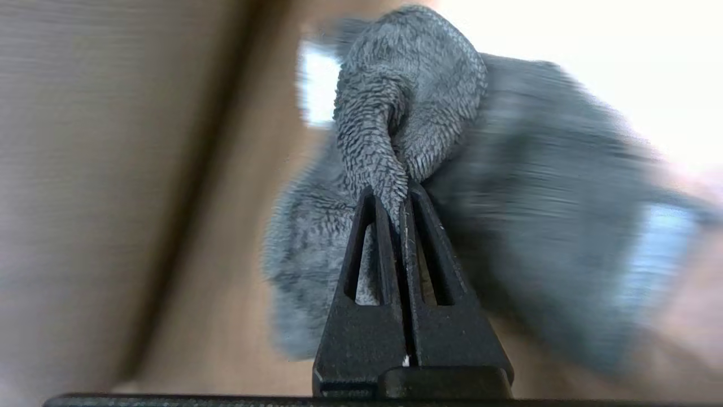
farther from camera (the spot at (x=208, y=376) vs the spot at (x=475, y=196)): The spot at (x=208, y=376)
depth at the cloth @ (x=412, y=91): 12.7 centimetres
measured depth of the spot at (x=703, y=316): 10.5 centimetres
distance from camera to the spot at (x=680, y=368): 10.9 centimetres
